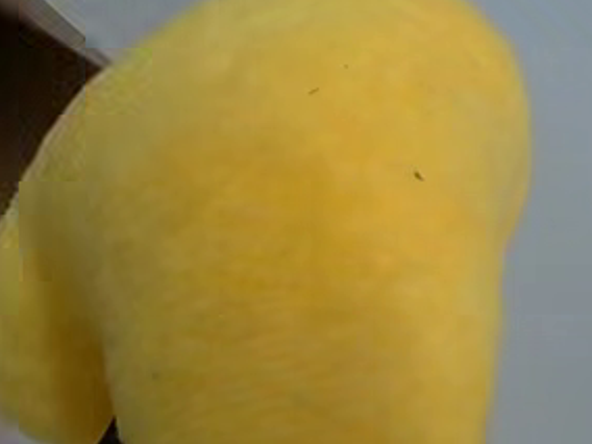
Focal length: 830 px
What depth does the camera see point (234, 176) at, in mm? Roughly is fine. Digits only. 65
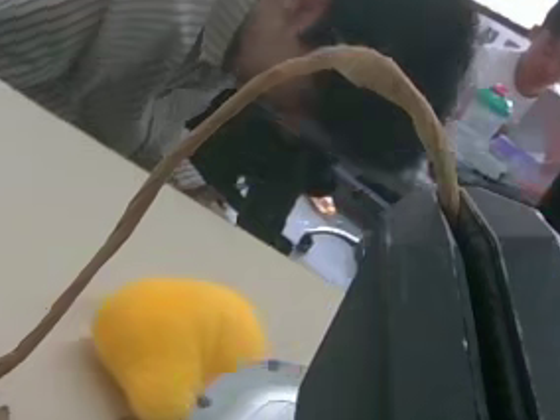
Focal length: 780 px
What depth does the camera see point (133, 89) at, in mm? Roughly is fine. Digits only. 930
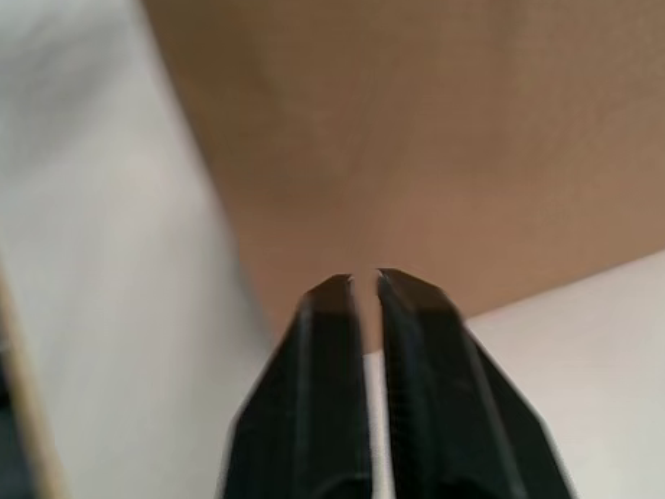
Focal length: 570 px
What depth does the camera see point (478, 238) at, in mm? Roughly is fine. Digits only. 151
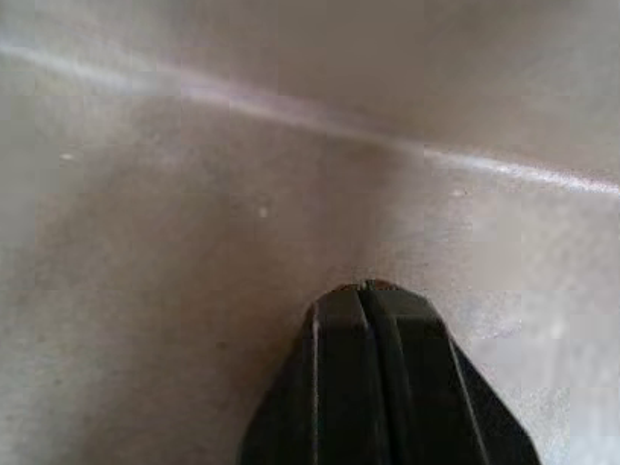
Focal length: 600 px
What depth does the camera see point (561, 453) at, in mm? Roughly is fine. Digits only. 92
